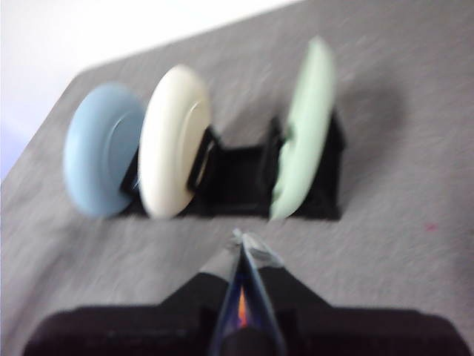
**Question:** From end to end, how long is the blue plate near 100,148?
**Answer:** around 188mm

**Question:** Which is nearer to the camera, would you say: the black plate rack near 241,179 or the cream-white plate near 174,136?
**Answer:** The cream-white plate is closer.

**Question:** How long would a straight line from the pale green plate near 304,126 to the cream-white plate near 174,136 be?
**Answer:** Just about 154mm.

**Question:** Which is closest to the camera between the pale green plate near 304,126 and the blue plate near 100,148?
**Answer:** The pale green plate sits closer.

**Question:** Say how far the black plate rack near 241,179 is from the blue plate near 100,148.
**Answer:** roughly 195mm

